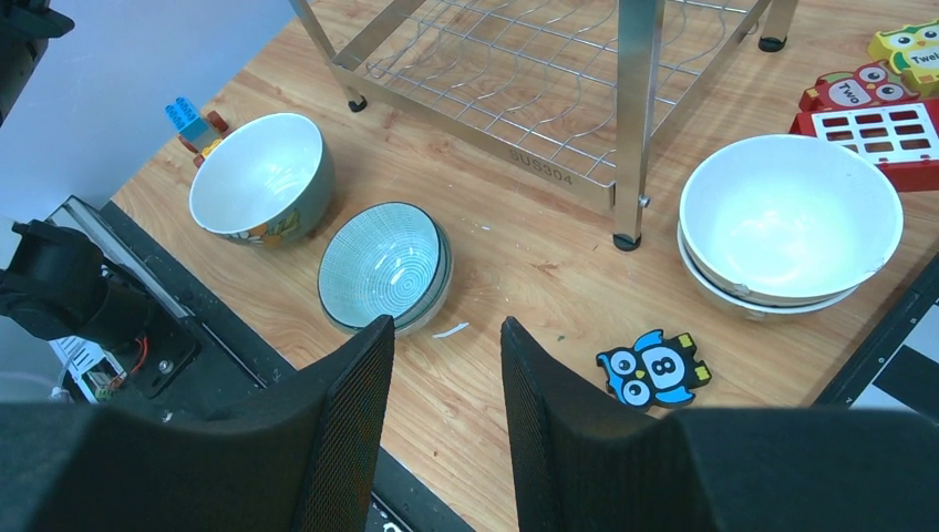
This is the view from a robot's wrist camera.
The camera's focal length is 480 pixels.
The horizontal offset in the image from the tool tip to the large white bowl at x=791, y=211 is 231 millimeters to the right.
Along the tool axis, the large white bowl at x=791, y=211 sits beyond the tool tip by 159 millimeters.
